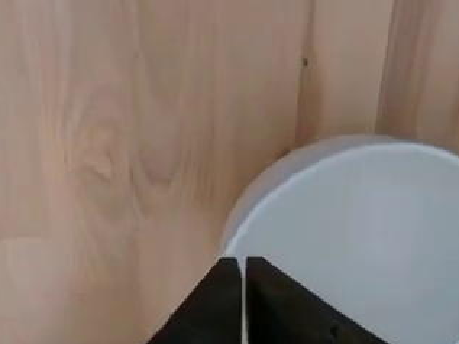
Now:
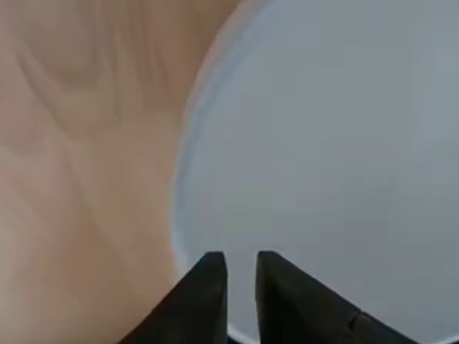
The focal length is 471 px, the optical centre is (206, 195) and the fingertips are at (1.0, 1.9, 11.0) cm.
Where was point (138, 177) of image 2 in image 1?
[176, 251]
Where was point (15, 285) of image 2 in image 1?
[66, 316]
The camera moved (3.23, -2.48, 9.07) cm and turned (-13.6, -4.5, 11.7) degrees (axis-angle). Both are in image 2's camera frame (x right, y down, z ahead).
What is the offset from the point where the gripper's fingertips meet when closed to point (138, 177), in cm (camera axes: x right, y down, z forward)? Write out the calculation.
Match in image 1: (176, 251)
Lens distortion: small
With the camera's turn undone = (176, 251) rotated by (13.6, 4.5, -11.7) degrees = (213, 141)
Parallax in x = 213 - 138 = 75 px
Pixels from centre = 213 - 206 = 7 px
Depth = (focal length × move right - pixels from centre × move ahead) / parallax = (471 × 3.23 - 7 × 9.07) / 75 = (1521.33 - 63.49) / 75 = 1457.84 / 75 = 19.4 cm
Right of the camera = (x - centre x) × depth / focal length = (138 - 206) × 19.4 / 471 = -2.8 cm
Down from the camera = (y - centre y) × depth / focal length = (177 - 195) × 19.4 / 471 = -0.7 cm
From the fingertips = (right, down, depth) - fingertips = (-2.8, -0.7, 19.4) - (1.0, 1.9, 11.0) = (-3.8, -2.6, 8.4) cm
Between the fingers? no
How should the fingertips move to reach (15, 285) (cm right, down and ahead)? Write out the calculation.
Match in image 1: (66, 316)
Lens distortion: small
With the camera's turn undone = (66, 316) rotated by (13.6, 4.5, -11.7) degrees = (124, 222)
Parallax in x = 124 - 15 = 109 px
Pixels from centre = 124 - 206 = -82 px
Depth = (focal length × move right - pixels from centre × move ahead) / parallax = (471 × 3.23 - (-82) × 9.07) / 109 = (1521.33 - (-743.74)) / 109 = 2265.07 / 109 = 20.8 cm
Right of the camera = (x - centre x) × depth / focal length = (15 - 206) × 20.8 / 471 = -8.4 cm
Down from the camera = (y - centre y) × depth / focal length = (285 - 195) × 20.8 / 471 = 4.0 cm
From the fingertips = (right, down, depth) - fingertips = (-8.4, 4.0, 20.8) - (1.0, 1.9, 11.0) = (-9.4, 2.1, 9.8) cm
Between the fingers? no
